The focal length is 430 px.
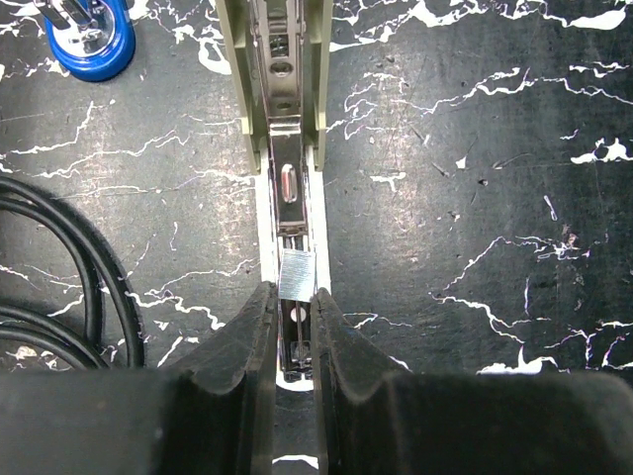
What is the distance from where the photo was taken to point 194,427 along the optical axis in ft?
0.145

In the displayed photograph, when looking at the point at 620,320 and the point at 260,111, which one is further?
the point at 620,320

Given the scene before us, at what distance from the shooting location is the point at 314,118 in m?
0.145

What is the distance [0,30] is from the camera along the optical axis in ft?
0.642

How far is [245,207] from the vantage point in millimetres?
196

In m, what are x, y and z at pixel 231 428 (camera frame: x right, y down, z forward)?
(-0.010, 0.023, 0.050)

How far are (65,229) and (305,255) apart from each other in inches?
4.45

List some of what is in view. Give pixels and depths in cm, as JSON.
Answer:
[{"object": "pale stapler", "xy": [282, 99], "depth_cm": 13.9}]

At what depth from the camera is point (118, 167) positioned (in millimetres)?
195

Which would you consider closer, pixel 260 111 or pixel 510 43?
pixel 260 111

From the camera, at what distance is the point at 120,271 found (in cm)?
19.2

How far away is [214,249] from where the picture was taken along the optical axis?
19.4 centimetres

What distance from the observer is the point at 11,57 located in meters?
0.195

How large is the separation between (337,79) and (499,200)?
9.4 centimetres

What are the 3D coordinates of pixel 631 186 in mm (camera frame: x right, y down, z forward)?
(148, -24, 204)

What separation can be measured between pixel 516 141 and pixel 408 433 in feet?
0.659

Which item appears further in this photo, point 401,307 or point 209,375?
point 401,307
